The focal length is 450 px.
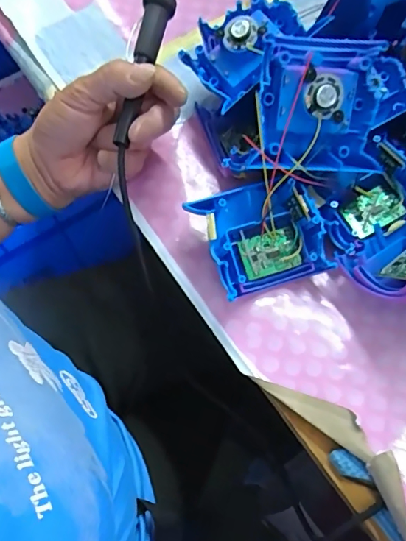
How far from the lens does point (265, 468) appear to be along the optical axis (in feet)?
2.287

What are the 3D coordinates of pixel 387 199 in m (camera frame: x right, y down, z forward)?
(0.139, -0.046, 0.362)

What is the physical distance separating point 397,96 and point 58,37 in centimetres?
31.2

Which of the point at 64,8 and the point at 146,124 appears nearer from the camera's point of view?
the point at 146,124

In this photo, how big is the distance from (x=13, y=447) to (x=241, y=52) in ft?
1.045

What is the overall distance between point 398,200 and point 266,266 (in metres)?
0.112

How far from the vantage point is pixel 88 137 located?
0.370 metres

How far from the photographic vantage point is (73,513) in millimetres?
219

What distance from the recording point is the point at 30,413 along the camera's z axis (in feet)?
0.828

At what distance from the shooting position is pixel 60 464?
237 mm

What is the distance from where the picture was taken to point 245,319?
34.1 cm

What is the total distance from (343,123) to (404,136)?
0.068m

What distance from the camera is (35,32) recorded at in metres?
0.480

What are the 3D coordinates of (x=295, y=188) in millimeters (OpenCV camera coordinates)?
(65, -50, 334)

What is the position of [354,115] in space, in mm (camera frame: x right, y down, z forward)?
(107, -101, 348)

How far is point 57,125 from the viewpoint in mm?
365

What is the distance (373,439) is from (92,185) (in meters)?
0.293

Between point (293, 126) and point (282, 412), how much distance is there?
20.1cm

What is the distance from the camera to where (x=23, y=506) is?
7.92 inches
